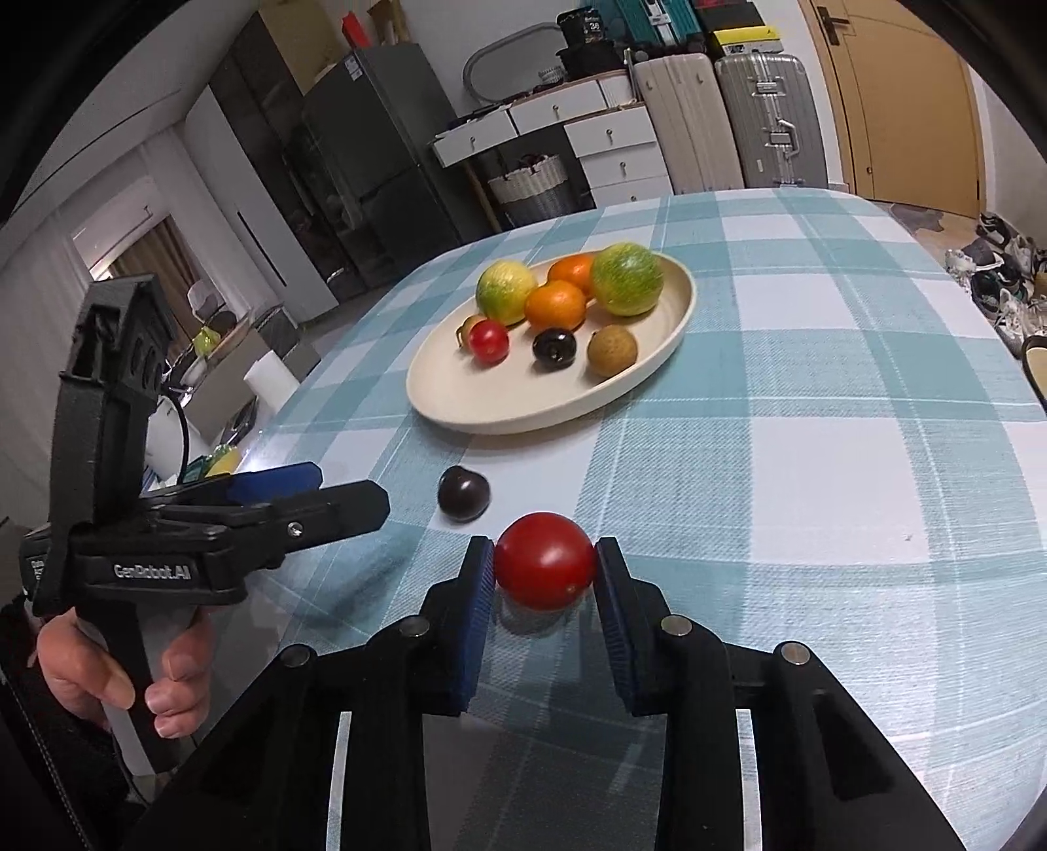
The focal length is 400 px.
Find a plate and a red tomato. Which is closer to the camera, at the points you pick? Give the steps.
Plate: at (514, 397), depth ≈ 25.0 cm
Red tomato: at (543, 556), depth ≈ 11.4 cm
Comparison: 11.4 < 25.0
Closer to the camera: red tomato
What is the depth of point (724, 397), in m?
0.192
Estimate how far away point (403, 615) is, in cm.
17.5
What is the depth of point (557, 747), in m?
0.114
